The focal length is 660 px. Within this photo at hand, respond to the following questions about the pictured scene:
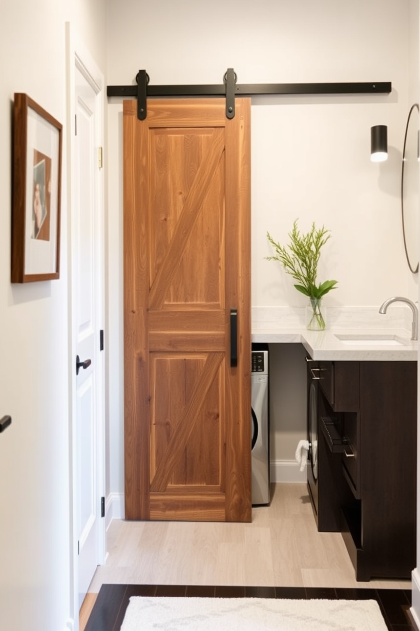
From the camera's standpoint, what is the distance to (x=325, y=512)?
10.7 feet

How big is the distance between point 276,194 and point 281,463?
1553mm

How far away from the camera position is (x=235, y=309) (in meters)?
3.40

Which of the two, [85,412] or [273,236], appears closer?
[85,412]

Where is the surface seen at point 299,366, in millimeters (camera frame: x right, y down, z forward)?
(519, 297, 3810)

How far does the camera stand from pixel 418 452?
246cm

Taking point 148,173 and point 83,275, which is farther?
point 148,173

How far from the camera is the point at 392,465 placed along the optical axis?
9.18ft

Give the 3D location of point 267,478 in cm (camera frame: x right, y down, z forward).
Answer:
(31, 88, 356)

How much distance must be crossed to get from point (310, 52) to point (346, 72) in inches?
8.9

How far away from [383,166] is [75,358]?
2.13 meters

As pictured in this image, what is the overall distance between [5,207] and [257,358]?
209 cm

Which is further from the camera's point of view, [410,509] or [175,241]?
[175,241]

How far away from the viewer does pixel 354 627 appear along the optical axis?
239cm

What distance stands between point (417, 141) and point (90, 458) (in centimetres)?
222

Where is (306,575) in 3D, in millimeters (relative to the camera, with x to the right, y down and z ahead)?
(415, 1119, 2827)

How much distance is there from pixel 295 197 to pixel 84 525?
2.06m

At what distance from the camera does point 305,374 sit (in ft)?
12.5

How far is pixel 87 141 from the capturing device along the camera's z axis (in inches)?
114

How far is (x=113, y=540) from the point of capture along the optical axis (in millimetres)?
3237

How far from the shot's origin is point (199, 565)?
2929 mm
